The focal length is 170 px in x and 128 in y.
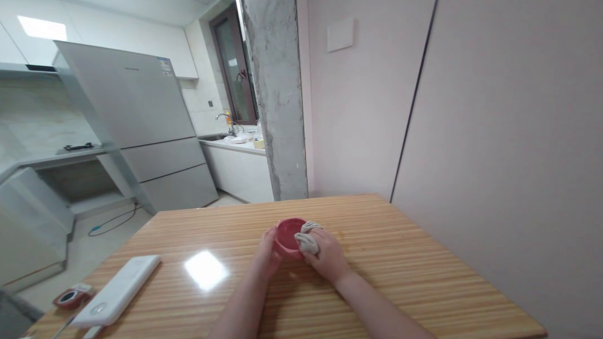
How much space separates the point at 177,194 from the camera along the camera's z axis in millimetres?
1487

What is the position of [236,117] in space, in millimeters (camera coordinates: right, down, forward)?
(-850, -895, 2119)

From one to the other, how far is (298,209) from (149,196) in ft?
5.019

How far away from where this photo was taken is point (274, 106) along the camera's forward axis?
0.753 meters

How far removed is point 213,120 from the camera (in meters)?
2.143

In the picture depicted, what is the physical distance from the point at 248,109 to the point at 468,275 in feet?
7.481

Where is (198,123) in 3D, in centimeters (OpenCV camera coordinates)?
(-148.0, -87.4, 230.5)

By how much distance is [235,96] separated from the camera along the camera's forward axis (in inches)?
78.35

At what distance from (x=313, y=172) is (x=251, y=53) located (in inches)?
29.60

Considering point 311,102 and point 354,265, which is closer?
point 354,265

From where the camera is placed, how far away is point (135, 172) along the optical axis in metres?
1.249

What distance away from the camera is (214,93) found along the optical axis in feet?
6.419

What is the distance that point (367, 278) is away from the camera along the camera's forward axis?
1.325 feet

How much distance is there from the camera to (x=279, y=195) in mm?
1103

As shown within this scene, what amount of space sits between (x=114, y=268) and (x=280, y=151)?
0.742 meters

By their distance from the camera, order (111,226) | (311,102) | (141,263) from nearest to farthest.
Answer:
(141,263), (311,102), (111,226)

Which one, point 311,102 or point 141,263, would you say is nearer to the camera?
point 141,263

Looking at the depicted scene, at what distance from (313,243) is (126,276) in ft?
1.430

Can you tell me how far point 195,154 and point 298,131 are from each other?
1147 mm

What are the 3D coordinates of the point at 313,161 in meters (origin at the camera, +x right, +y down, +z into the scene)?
(0.056, -0.054, 0.866)

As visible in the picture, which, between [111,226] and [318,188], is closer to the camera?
[318,188]

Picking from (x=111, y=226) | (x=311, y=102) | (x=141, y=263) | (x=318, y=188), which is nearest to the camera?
(x=141, y=263)

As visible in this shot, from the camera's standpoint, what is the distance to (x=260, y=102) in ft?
2.553
